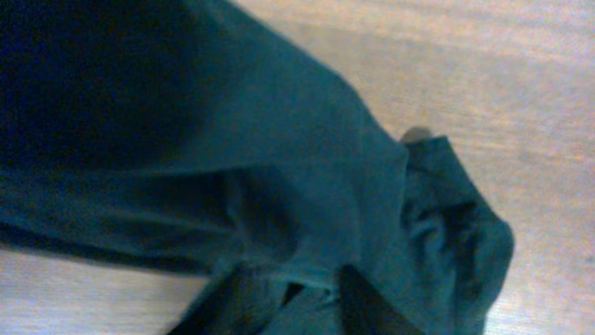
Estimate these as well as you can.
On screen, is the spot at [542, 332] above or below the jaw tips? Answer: Below
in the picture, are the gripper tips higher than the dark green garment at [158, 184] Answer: Nope
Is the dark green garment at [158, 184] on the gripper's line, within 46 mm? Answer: Nope
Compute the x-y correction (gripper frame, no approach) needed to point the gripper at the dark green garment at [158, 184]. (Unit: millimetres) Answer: Left by 90 mm; down by 21 mm
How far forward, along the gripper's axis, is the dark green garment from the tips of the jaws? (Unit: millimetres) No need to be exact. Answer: 102 mm
